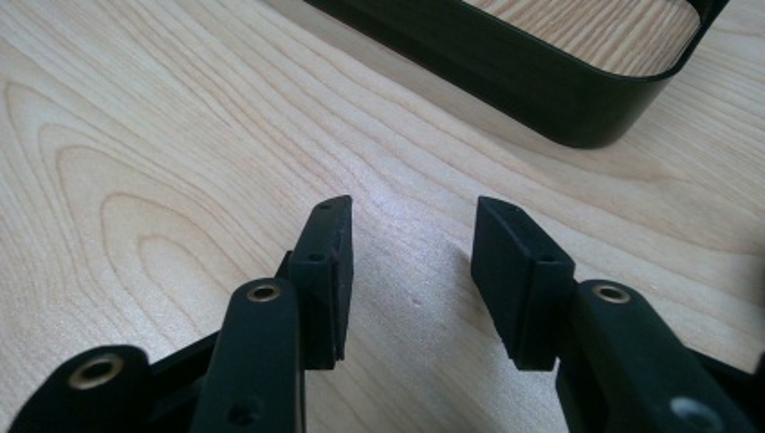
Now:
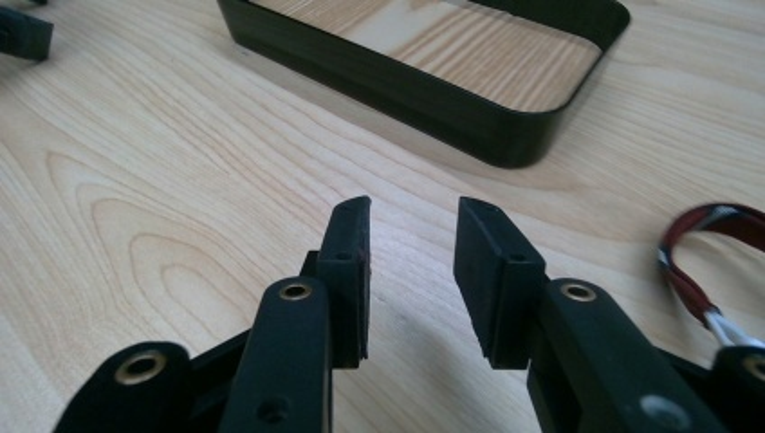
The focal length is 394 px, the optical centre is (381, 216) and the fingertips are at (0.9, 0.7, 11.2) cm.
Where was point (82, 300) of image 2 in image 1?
[35, 272]
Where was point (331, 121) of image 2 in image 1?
[358, 72]
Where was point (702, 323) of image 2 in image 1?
out of view
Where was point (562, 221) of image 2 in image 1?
[642, 218]
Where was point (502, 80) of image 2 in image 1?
[574, 37]
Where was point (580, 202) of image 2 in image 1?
[665, 198]
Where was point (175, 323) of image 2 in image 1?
[152, 311]
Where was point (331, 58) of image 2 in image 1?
out of view
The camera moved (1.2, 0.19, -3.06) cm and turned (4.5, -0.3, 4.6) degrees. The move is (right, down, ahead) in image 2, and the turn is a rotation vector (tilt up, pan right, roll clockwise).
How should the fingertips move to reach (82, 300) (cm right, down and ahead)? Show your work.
In image 1: (35, 272)
Lens distortion: small
With the camera's turn undone = (35, 272) rotated by (-4.5, 0.3, -4.6) degrees = (40, 332)
Disparity in x = 40 − 82 = -42 px
Pixels from centre = 40 − 381 = -341 px
Depth = (focal length × move right − pixels from centre × move ahead) / disparity = (394 × 1.2 − (-341) × (-3.06)) / (-42) = (472.8 − 1043.46) / (-42) = -570.66 / (-42) = 13.6 cm
Right of the camera ≈ -10.5 cm
Down from the camera ≈ 2.9 cm
Offset = (right, down, depth) − fingertips = (-10.5, 2.9, 13.6) − (0.9, 0.7, 11.2) = (-11.4, 2.2, 2.4) cm
If I closed now, would that point be between the fingertips? no
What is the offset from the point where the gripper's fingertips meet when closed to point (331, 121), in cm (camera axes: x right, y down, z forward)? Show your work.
In image 1: (358, 72)
Lens distortion: small
With the camera's turn undone = (358, 72) rotated by (-4.5, 0.3, -4.6) degrees = (351, 108)
Disparity in x = 351 − 331 = 20 px
Pixels from centre = 351 − 381 = -30 px
Depth = (focal length × move right − pixels from centre × move ahead) / disparity = (394 × 1.2 − (-30) × (-3.06)) / 20 = (472.8 − 91.8) / 20 = 381 / 20 = 19.1 cm
Right of the camera = (x − centre x) × depth / focal length = (331 − 381) × 19.1 / 394 = -2.4 cm
Down from the camera = (y − centre y) × depth / focal length = (121 − 216) × 19.1 / 394 = -4.6 cm
Offset = (right, down, depth) − fingertips = (-2.4, -4.6, 19.1) − (0.9, 0.7, 11.2) = (-3.3, -5.3, 7.9) cm
If I closed now, would that point be between the fingertips? no
